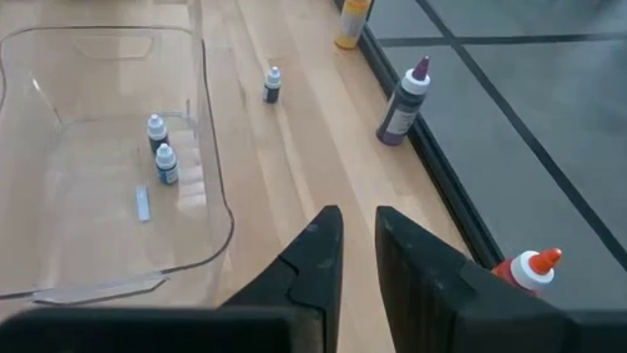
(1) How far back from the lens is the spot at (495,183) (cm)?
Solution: 165.4 centimeters
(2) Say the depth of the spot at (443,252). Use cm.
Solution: 7.7 centimeters
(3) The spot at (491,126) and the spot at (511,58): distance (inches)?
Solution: 25.7 inches
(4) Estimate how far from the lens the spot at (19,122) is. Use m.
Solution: 0.416 meters
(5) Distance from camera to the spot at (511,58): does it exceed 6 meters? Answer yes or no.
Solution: No
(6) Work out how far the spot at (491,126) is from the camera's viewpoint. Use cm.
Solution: 186.8 centimeters
